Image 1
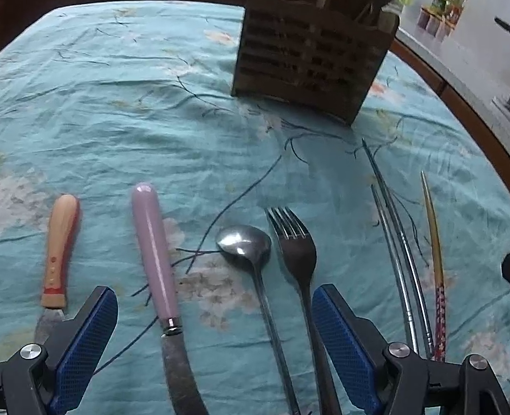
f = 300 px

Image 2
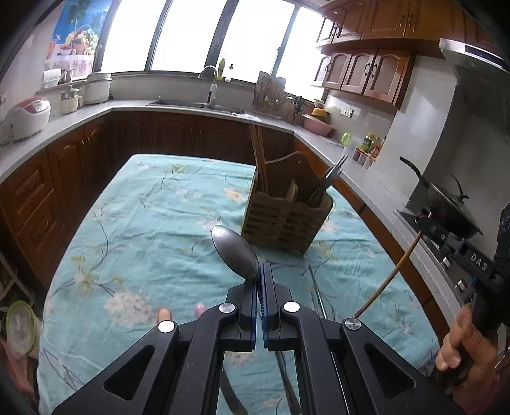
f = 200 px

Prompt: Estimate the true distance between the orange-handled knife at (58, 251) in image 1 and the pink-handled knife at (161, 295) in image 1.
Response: About 7.1 cm.

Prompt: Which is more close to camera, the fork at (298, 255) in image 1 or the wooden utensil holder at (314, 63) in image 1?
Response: The fork.

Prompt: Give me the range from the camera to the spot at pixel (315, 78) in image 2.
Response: Approximately 166.8 cm.

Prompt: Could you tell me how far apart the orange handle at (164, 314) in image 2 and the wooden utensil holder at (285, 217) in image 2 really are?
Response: roughly 26.8 cm

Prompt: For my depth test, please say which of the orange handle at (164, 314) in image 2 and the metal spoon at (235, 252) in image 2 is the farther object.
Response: I'd go with the orange handle.

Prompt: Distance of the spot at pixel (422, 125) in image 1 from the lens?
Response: Looks like 40.0 cm.

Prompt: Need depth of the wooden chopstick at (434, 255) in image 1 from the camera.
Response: It's 24.5 cm away.

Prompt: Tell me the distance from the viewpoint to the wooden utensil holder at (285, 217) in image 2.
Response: Somewhere near 37.0 cm.

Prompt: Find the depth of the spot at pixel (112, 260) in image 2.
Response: 27.7 cm.

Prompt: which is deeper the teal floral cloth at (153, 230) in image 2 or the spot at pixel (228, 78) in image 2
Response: The spot at pixel (228, 78) in image 2.

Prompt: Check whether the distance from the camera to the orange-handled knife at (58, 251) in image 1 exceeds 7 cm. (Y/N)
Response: Y

